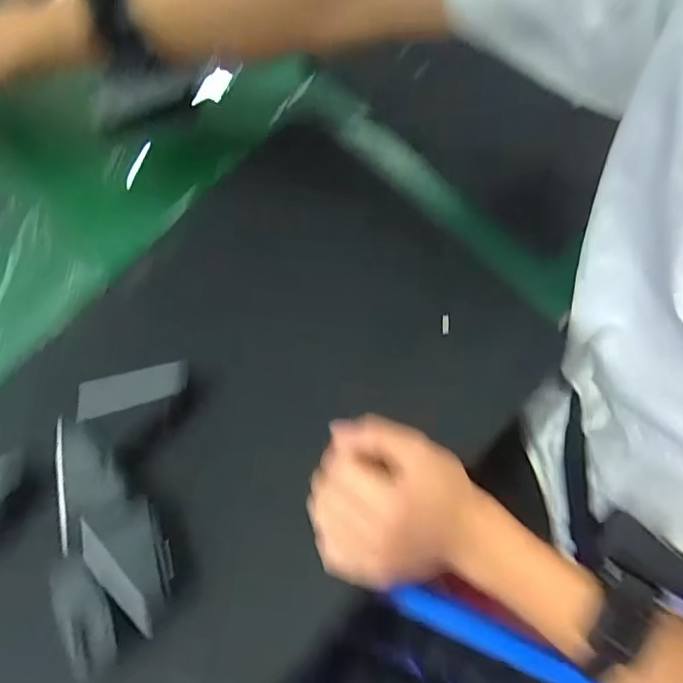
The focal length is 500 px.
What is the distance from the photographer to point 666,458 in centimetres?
36.1

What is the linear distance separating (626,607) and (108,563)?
32.4cm

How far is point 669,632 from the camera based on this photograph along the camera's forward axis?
302 mm

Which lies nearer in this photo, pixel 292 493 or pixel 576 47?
pixel 576 47

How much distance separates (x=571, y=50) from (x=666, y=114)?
0.06 meters

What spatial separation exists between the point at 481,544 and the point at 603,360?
0.18 metres

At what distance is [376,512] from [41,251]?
1.139 ft

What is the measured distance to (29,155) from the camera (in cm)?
45.9

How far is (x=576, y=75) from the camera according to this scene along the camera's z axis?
275mm

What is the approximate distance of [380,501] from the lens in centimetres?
32.0

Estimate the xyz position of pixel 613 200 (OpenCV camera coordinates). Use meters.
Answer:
(0.175, -0.091, 0.322)

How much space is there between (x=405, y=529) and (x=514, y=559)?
7.4 cm

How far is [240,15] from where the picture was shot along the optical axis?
1.430 ft

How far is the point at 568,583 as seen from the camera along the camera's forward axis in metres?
0.32

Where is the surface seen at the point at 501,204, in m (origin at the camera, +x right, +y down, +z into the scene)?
(0.130, -0.111, 0.405)

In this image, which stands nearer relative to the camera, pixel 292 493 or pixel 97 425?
pixel 97 425

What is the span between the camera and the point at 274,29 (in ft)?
1.45

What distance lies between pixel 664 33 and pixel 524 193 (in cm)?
16.0

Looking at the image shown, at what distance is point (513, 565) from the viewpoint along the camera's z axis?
0.32m

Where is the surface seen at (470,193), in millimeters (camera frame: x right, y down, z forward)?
(105, -120, 407)

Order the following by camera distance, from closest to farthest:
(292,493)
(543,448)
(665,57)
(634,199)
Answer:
(665,57), (634,199), (292,493), (543,448)

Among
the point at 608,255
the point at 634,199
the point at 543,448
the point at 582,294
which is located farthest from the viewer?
the point at 543,448

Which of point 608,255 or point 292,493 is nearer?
point 608,255
